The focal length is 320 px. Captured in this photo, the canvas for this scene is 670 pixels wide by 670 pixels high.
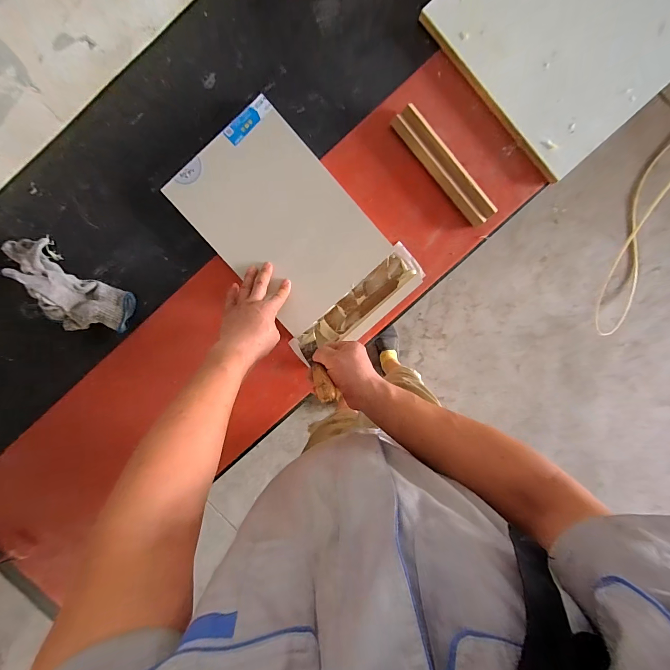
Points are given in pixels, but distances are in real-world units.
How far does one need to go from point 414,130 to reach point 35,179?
66.9 cm

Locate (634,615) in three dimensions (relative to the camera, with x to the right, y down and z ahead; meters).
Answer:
(0.145, 0.136, 0.155)

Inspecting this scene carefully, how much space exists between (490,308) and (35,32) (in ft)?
4.970

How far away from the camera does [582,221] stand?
1412mm

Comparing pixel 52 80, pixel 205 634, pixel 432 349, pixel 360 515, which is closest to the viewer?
pixel 205 634

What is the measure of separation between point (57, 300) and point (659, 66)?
111.8cm

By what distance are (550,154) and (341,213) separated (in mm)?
385

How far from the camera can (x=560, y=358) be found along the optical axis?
1412mm

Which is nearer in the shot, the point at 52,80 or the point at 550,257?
the point at 52,80

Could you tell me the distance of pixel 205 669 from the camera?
0.186 m

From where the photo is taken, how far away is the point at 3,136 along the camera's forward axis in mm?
504

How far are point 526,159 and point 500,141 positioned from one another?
0.194ft

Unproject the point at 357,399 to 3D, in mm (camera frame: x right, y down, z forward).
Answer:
(31, 88, 440)

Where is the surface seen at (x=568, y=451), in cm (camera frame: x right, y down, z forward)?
(104.6, 52.4, 143.6)

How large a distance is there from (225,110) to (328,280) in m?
0.349

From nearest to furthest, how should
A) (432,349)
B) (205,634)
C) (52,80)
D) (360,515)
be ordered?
(205,634) < (360,515) < (52,80) < (432,349)

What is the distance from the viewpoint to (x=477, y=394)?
1435 mm

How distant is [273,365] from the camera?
0.590 m

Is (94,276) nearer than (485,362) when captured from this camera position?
Yes

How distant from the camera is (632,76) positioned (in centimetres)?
57.2

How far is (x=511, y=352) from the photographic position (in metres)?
1.421

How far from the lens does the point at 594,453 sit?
1.458 metres

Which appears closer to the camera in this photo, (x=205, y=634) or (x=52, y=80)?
(x=205, y=634)
